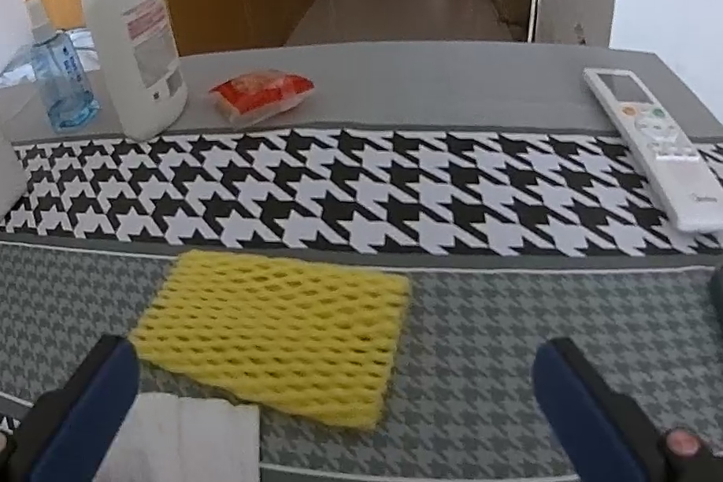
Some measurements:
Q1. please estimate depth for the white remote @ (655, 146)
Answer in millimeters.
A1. 253 mm

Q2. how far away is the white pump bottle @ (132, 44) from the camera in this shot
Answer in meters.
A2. 0.314 m

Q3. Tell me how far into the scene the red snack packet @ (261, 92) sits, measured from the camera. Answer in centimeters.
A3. 34.2 cm

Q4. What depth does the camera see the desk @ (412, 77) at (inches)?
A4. 15.4 in

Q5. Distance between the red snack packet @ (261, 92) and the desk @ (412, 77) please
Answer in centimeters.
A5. 13.0 cm

